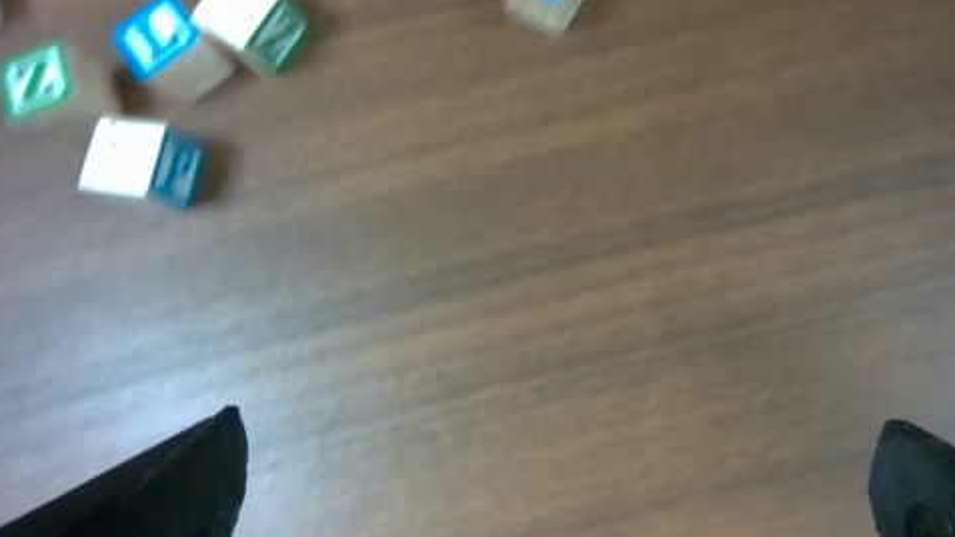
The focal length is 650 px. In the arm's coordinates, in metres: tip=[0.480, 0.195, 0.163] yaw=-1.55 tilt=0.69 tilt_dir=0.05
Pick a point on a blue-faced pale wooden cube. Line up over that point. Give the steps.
Blue-faced pale wooden cube: pixel (179, 65)
Going straight down, the gripper lands at: (571, 410)
Error right in the picture ≈ -0.172 m
Error up in the picture ≈ 0.144 m
Picture right, in the arm's axes = (cos(yaw), sin(yaw)) = (cos(-1.55), sin(-1.55)) = (0.021, -1.000)
Picture up, in the arm's axes = (-sin(yaw), cos(yaw)) = (1.000, 0.021)
Move = error right * picture right + error up * picture up = -0.172 * (0.021, -1.000) + 0.144 * (1.000, 0.021) = (0.140, 0.175) m
Target = tip + move = (0.480, 0.195) + (0.140, 0.175) = (0.620, 0.370) m
Length of the move = sqrt(0.140^2 + 0.175^2) = 0.224 m
Already lined up (within 0.02 m)? 0.224 >= 0.02, so no
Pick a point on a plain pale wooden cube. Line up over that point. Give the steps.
Plain pale wooden cube: pixel (247, 15)
Going straight down, the gripper lands at: (571, 410)
Error right in the picture ≈ -0.142 m
Error up in the picture ≈ 0.164 m
Picture right, in the arm's axes = (cos(yaw), sin(yaw)) = (cos(-1.55), sin(-1.55)) = (0.021, -1.000)
Picture up, in the arm's axes = (-sin(yaw), cos(yaw)) = (1.000, 0.021)
Move = error right * picture right + error up * picture up = -0.142 * (0.021, -1.000) + 0.164 * (1.000, 0.021) = (0.161, 0.145) m
Target = tip + move = (0.480, 0.195) + (0.161, 0.145) = (0.641, 0.340) m
Length of the move = sqrt(0.161^2 + 0.145^2) = 0.217 m
Already lined up (within 0.02 m)? 0.217 >= 0.02, so no
